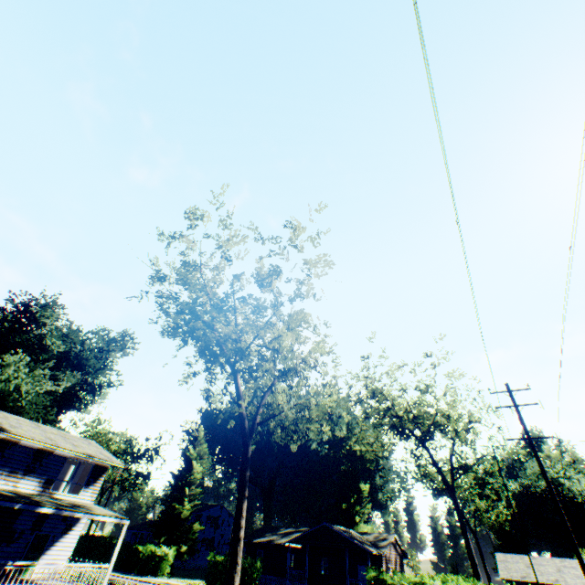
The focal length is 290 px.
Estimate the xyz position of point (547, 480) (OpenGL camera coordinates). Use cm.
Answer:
(1226, -901, -1403)

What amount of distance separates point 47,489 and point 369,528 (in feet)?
179

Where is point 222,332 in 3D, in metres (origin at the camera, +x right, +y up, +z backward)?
(-4.31, -2.45, -18.03)

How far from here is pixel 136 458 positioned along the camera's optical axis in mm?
56188

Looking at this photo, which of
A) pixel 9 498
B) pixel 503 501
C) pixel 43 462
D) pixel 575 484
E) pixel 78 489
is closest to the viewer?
pixel 9 498

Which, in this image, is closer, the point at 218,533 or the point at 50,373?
the point at 50,373

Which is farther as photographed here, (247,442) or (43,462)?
(43,462)

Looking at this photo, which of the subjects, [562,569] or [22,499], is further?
[562,569]

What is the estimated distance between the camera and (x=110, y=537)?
63.0 metres

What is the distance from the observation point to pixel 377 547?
36.1 metres

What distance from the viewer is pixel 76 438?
87.3ft

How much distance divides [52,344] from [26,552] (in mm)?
25788

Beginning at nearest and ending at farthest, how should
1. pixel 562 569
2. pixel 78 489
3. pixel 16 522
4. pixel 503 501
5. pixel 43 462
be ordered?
pixel 16 522 → pixel 43 462 → pixel 78 489 → pixel 562 569 → pixel 503 501

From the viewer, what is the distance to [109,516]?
19.7 meters

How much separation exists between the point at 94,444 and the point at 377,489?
199 ft

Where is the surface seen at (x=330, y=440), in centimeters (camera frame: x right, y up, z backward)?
(769, -2993, -5931)

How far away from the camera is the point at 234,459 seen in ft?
212

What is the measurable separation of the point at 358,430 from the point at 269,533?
80.5 ft

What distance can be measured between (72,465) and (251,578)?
69.5 feet

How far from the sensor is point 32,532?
65.2 ft

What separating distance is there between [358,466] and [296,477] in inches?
543

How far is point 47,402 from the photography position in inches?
1282

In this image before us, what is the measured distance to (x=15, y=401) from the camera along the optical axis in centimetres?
3019
